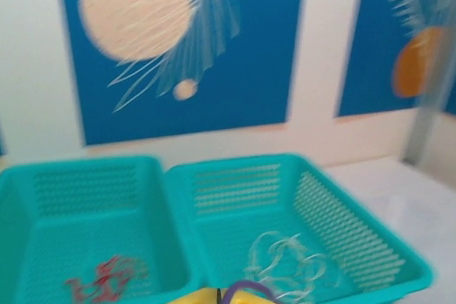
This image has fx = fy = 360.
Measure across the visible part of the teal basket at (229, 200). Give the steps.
Actual size ≈ 35.5 cm
Edges: (169, 191), (431, 281)
Size in pixels = √((431 − 169)² + (281 − 191)²) = 277 px
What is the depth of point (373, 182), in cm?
79.6
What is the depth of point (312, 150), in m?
0.819
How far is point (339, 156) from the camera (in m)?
0.860
